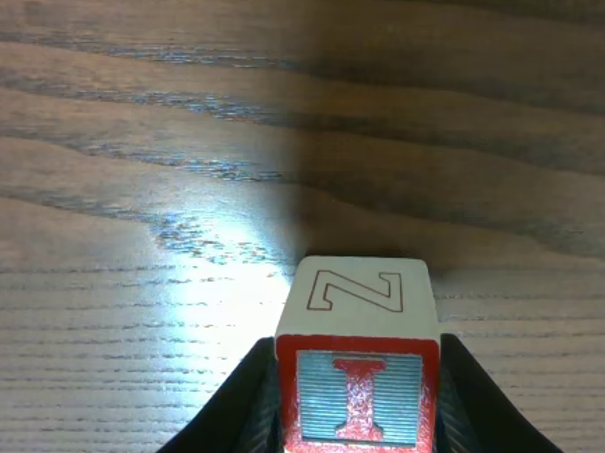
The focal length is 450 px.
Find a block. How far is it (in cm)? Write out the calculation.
Pixel: (358, 332)
Endpoints: (276, 356), (438, 358)
Apparent size = sqrt((438 - 276)**2 + (358 - 356)**2) = 162 px
True size ~ 2.9 cm
Depth = focal length * true size / apparent size = 450 * 2.9 / 162 = 8.1 cm
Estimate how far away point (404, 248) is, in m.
0.110
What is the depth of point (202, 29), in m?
0.096
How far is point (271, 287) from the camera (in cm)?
11.3
